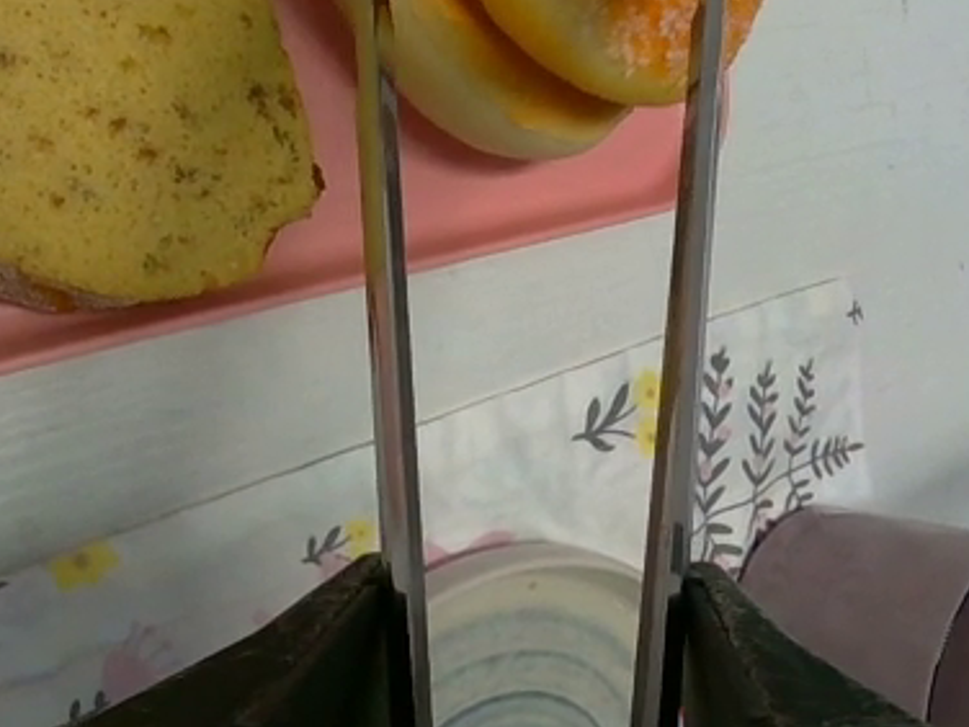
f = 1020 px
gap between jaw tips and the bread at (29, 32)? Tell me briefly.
It's 5.2 inches.

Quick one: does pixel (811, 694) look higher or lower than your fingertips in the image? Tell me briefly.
Pixel (811, 694) is lower in the image.

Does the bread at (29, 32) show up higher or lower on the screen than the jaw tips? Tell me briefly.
The bread at (29, 32) is higher in the photo.

